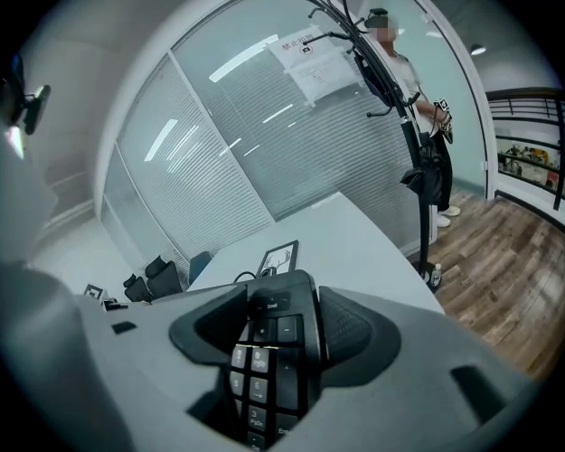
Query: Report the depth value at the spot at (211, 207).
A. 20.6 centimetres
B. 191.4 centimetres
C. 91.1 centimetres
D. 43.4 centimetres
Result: C
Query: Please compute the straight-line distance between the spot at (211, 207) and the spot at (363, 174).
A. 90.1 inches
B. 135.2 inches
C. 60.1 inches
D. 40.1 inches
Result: D
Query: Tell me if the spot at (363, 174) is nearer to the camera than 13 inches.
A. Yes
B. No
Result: B
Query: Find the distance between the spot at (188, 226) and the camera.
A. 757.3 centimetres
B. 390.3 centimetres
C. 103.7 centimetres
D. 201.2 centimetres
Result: C
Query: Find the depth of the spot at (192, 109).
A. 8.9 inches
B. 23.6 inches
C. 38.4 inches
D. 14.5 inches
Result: B
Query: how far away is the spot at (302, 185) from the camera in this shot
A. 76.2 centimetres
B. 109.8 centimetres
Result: A
